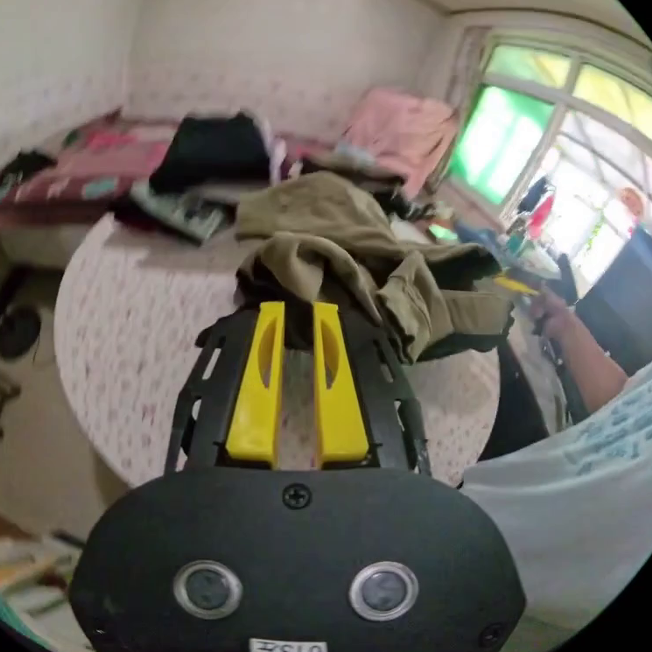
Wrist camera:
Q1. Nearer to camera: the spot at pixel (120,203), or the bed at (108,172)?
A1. The spot at pixel (120,203).

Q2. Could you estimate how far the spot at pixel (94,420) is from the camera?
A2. 25.5 cm.

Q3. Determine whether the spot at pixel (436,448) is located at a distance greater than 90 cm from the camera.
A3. No.

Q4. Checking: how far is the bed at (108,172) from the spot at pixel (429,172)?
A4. 224.2 cm.

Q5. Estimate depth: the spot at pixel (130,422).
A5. 28.4 cm.

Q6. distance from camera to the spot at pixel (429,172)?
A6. 171.5 cm.

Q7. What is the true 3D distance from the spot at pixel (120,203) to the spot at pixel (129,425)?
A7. 50.3 cm.

